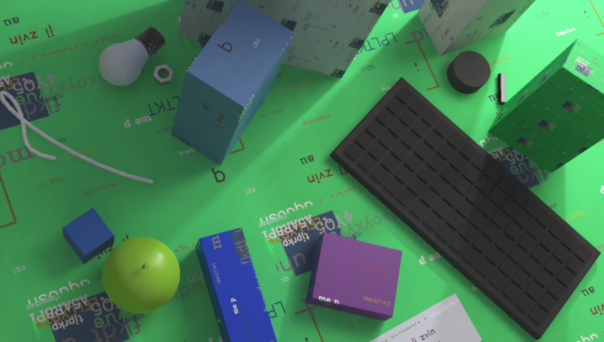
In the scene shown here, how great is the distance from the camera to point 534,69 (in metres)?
1.098

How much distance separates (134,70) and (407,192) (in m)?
0.320

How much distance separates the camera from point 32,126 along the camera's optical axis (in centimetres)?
93.6

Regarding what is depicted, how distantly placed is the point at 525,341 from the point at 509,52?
34.7 cm

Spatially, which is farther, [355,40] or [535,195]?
[535,195]

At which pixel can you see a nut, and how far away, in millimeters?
(164, 70), 986 millimeters

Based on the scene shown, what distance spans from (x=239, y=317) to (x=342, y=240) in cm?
13.8

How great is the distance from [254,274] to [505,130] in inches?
13.49

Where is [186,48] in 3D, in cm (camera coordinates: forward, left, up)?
(100.6, 12.7, 13.5)

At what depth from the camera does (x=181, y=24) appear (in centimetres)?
98.2

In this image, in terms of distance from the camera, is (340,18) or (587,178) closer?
(340,18)

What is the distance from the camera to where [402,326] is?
0.959 metres

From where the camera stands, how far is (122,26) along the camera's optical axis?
3.272 feet

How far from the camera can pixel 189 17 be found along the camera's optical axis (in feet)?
3.164

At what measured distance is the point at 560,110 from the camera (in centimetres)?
94.8

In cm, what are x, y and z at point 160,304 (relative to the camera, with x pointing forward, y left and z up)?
(86.8, 13.5, -12.8)

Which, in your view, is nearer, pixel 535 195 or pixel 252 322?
pixel 252 322

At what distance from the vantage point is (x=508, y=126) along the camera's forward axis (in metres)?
1.024
